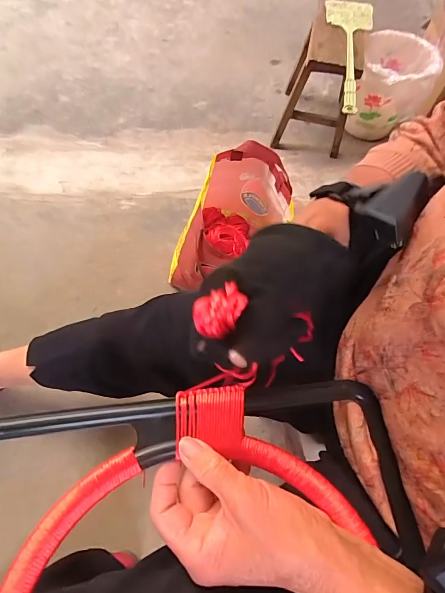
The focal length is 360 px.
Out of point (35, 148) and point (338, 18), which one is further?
point (35, 148)

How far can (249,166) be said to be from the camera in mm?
761

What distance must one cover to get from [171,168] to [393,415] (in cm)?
100.8

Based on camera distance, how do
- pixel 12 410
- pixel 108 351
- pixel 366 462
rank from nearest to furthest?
pixel 366 462
pixel 108 351
pixel 12 410

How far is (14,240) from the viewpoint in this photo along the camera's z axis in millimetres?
937

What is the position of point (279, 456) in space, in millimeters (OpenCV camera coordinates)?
(42, 123, 276)

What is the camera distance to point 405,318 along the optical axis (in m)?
0.252

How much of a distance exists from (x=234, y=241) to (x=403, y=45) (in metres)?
0.815

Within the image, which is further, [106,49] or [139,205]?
[106,49]

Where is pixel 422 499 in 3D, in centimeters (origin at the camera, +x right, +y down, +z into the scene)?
(13.6, 14.0, 25.3)

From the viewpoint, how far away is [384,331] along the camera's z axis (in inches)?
10.66

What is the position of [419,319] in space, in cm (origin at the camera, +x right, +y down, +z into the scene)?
(12.8, 1.5, 24.3)

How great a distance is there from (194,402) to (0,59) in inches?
63.47

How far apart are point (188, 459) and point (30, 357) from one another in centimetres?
45.8

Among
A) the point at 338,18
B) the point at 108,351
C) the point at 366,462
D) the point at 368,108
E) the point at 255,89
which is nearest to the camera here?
the point at 366,462

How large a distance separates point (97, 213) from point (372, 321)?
34.90 inches

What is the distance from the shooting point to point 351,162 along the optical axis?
1.109m

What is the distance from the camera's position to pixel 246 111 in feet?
3.943

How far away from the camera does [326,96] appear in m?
1.255

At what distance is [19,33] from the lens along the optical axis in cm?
138.2

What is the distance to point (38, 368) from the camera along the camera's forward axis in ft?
1.922

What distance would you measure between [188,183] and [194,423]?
916mm

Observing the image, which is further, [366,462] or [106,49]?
[106,49]
